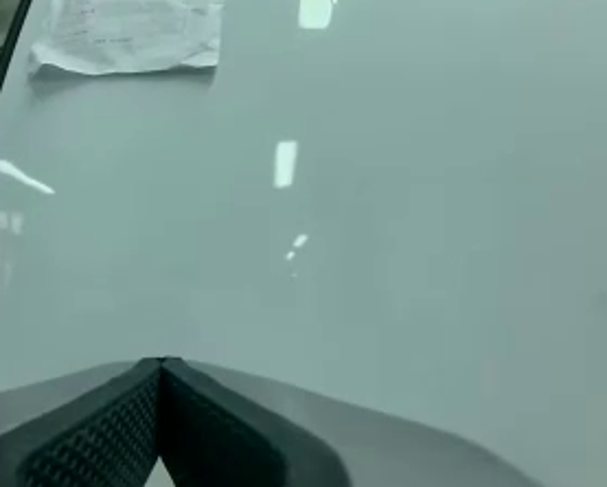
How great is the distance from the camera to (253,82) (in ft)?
0.835

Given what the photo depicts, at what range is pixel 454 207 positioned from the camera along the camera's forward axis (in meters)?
0.261

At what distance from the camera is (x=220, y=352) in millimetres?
214

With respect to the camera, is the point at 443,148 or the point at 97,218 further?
the point at 443,148

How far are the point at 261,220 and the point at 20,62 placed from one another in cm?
30.7

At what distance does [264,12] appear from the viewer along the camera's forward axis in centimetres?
27.2

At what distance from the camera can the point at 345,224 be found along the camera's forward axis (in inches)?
9.60

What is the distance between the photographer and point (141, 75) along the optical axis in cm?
24.1

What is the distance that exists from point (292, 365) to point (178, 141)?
0.595 feet

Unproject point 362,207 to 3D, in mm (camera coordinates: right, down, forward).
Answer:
(42, -25, 249)

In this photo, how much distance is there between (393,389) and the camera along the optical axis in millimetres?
230

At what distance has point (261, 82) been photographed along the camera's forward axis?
256 mm

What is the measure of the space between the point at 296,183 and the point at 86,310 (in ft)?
0.588

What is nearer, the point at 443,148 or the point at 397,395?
the point at 397,395

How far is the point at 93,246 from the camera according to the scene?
0.687 ft

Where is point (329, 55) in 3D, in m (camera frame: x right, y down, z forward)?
(0.032, -0.158, 0.271)

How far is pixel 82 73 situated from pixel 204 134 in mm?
145

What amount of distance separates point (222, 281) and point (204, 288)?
0.013 m

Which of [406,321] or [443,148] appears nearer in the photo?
[406,321]

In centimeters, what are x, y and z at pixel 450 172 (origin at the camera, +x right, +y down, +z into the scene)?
(11.6, -5.1, 26.6)

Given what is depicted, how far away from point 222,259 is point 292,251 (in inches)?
1.90
